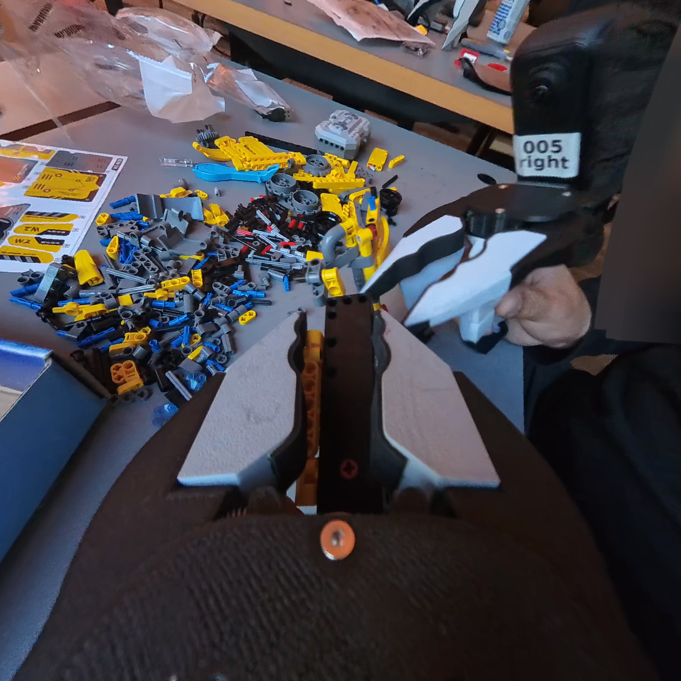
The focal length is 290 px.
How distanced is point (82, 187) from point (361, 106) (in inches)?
21.28

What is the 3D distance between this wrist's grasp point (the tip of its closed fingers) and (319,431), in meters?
0.063

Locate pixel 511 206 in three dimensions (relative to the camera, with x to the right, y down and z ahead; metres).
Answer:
(0.113, -0.089, 0.189)

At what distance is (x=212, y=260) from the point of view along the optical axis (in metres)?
0.263

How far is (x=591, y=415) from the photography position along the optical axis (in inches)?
11.19

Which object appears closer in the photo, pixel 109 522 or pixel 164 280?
pixel 109 522

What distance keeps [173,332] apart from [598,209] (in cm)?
30.5

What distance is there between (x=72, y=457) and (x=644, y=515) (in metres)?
0.391

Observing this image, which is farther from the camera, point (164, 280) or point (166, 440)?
point (164, 280)

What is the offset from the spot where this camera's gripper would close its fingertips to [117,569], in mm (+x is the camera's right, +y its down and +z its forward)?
(-38, 54, -103)

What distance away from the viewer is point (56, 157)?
308 millimetres

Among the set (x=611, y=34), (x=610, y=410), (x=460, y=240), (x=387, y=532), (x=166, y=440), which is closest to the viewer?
(x=387, y=532)

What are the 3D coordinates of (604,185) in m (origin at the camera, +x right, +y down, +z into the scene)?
(0.166, -0.097, 0.179)

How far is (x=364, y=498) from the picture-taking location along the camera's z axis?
0.104 meters

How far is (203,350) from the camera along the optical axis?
0.207 meters

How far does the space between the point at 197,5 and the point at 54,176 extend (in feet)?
1.649

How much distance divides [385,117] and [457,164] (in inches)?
9.49

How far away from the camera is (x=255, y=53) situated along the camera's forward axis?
59.6 cm

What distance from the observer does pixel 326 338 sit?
14.0cm

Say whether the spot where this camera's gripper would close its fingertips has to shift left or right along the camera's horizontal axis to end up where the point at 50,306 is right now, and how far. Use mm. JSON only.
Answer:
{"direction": "left", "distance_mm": 213}

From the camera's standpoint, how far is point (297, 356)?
0.107 metres

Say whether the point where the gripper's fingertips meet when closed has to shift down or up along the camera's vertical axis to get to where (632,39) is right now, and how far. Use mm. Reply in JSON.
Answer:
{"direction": "up", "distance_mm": 121}

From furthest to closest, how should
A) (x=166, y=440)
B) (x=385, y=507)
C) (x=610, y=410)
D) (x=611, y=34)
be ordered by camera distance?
(x=610, y=410) → (x=611, y=34) → (x=385, y=507) → (x=166, y=440)

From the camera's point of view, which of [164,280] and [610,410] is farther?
[610,410]

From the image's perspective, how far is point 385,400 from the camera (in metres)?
0.083

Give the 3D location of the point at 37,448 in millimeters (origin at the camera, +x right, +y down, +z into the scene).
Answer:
(-146, 52, 138)

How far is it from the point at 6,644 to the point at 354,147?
1.714 feet
